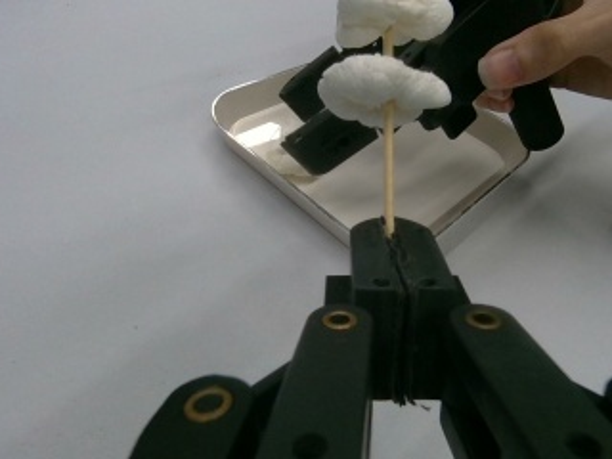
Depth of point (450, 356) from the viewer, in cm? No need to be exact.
~7 cm

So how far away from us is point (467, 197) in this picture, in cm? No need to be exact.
~23 cm

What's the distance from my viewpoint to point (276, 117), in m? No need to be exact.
~0.26 m

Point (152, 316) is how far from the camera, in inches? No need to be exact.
~7 in

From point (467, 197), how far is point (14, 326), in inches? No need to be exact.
~8 in

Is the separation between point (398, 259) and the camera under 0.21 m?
Yes

